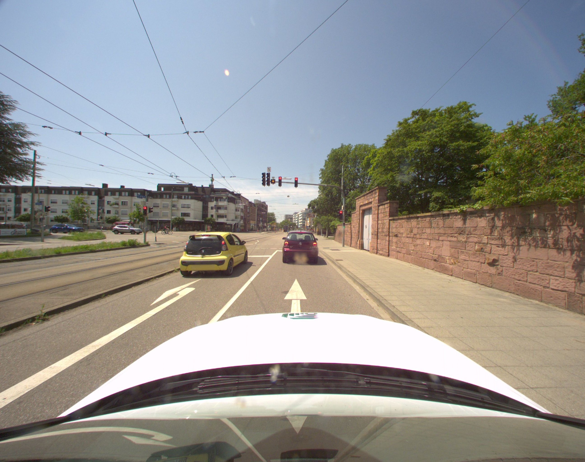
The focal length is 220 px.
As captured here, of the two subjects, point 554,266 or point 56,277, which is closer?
point 554,266

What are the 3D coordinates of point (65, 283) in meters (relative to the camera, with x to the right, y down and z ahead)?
(-6.09, 1.40, 5.76)

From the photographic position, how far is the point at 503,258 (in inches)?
193

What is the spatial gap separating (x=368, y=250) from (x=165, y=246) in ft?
51.0

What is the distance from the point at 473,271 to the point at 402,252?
3.86 metres

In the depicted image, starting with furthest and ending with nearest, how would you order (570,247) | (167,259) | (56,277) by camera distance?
1. (167,259)
2. (56,277)
3. (570,247)

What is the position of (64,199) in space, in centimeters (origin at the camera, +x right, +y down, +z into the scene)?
(-7019, -901, 6622)

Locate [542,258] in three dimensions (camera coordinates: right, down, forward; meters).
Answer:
(4.65, 0.54, 4.14)

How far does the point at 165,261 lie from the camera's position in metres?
9.84

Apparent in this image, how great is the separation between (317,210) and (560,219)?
99.4ft

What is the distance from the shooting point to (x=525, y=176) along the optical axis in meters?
4.22

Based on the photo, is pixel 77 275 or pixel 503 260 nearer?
pixel 503 260

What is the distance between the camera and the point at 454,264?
6459 millimetres

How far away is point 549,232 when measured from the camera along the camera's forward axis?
402 cm

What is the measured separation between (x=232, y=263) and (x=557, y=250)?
25.6ft

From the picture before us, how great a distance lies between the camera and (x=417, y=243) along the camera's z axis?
8416mm

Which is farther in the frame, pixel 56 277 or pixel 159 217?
pixel 159 217

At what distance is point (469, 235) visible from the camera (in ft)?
19.4

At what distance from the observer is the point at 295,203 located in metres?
62.8

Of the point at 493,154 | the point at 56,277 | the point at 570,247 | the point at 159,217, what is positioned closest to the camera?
the point at 570,247

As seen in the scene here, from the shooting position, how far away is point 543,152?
4253 millimetres

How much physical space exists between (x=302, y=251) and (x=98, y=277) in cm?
687

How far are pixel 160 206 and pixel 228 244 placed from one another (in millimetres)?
74210
